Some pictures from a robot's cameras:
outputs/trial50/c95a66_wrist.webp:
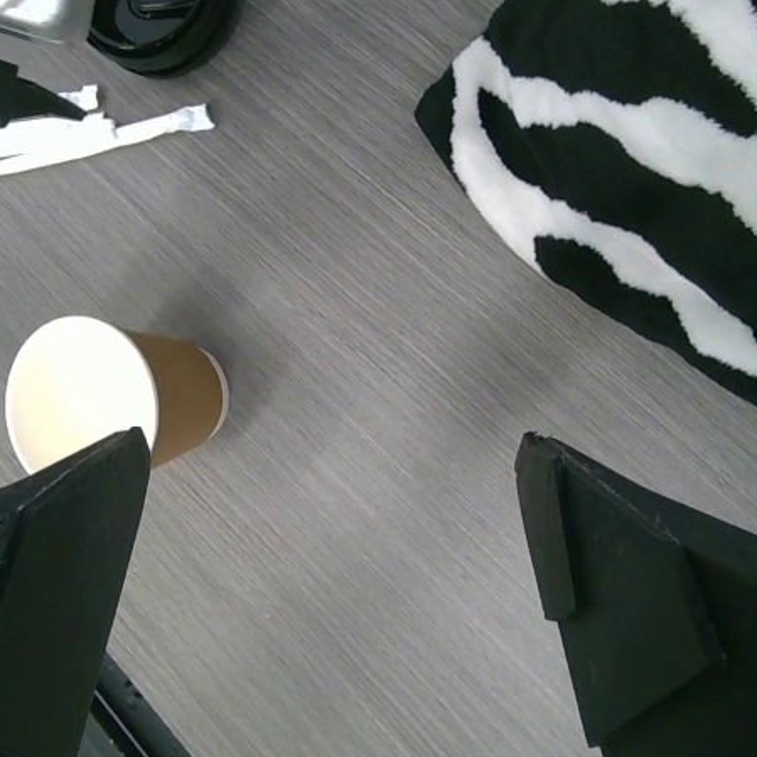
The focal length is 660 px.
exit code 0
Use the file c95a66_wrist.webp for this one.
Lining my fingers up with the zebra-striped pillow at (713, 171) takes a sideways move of 126 mm right.
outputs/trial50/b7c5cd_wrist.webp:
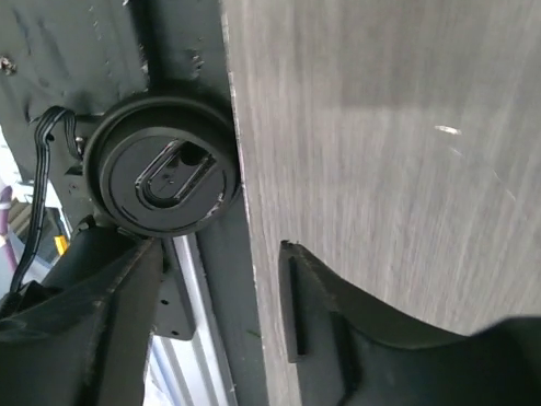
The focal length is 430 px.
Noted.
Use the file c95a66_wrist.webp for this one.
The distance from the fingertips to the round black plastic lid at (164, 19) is 323 mm.
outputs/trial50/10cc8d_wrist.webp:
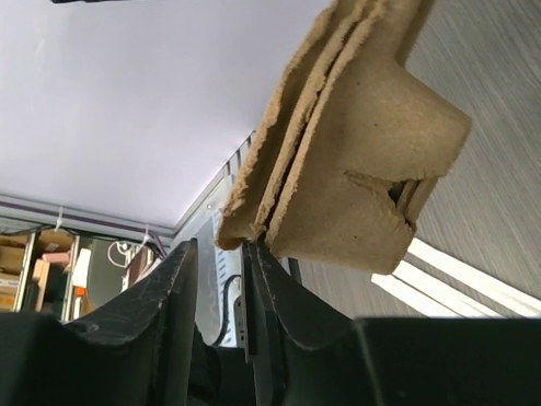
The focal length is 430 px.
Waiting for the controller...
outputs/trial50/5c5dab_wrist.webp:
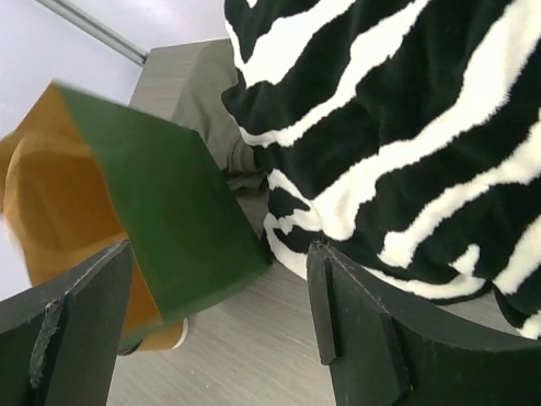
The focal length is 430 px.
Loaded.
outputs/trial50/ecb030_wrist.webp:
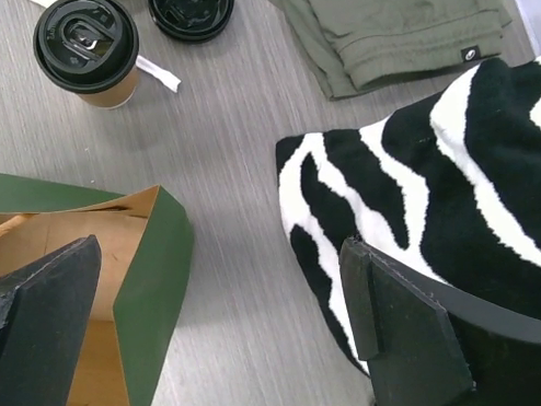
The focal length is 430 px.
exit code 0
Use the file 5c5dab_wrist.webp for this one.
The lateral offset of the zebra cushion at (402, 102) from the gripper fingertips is 114 mm right.
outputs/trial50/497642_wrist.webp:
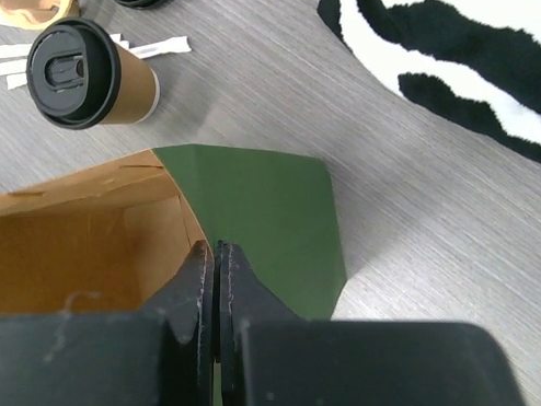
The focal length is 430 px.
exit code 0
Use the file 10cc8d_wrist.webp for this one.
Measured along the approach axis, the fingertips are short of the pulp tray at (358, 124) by 32 mm.
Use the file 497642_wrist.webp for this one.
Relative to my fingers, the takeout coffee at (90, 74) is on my left.
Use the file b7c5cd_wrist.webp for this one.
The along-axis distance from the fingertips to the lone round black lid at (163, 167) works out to 75 mm.
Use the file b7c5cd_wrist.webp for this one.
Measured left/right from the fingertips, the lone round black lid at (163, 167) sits 31 mm left.
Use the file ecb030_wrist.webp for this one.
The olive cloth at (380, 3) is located 424 mm from the end effector's fingertips.
